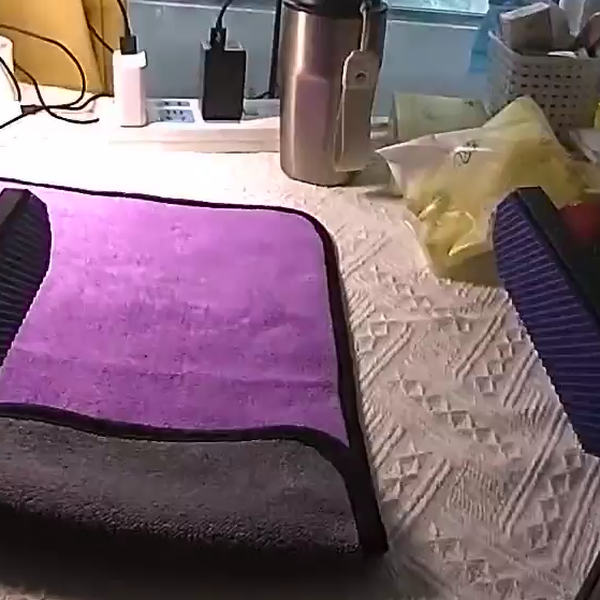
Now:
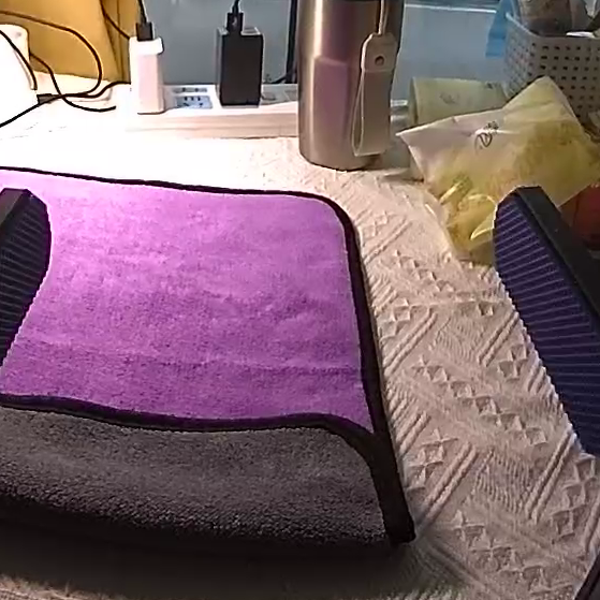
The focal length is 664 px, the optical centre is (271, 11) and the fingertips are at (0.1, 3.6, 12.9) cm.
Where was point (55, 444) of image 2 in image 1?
[32, 451]
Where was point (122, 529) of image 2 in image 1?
[96, 536]
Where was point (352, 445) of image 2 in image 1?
[327, 458]
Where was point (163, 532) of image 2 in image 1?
[137, 540]
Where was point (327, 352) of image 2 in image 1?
[304, 365]
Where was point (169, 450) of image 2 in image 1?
[144, 459]
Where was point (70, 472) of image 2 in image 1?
[47, 479]
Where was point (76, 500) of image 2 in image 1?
[52, 506]
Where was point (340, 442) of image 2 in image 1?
[315, 454]
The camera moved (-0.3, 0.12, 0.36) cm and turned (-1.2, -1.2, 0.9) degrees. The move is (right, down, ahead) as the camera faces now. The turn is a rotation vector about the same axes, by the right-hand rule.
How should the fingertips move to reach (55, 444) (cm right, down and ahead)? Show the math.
Same point in image 1: (32, 451)
Lens distortion: too large to triangulate
Depth by eye ≈ 23.4 cm
Right of the camera ≈ -9.5 cm
Down from the camera ≈ 19.0 cm
From the fingertips = (right, down, depth) − fingertips = (-9.5, 19.0, 23.4) − (0.1, 3.6, 12.9) = (-9.6, 15.4, 10.5) cm
Between the fingers? no
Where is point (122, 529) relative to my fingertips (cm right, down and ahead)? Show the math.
Same point in image 1: (96, 536)
Lens distortion: too large to triangulate
Depth by eye ≈ 19.3 cm
Right of the camera ≈ -5.7 cm
Down from the camera ≈ 20.0 cm
From the fingertips = (right, down, depth) − fingertips = (-5.7, 20.0, 19.3) − (0.1, 3.6, 12.9) = (-5.8, 16.4, 6.4) cm
Between the fingers? no
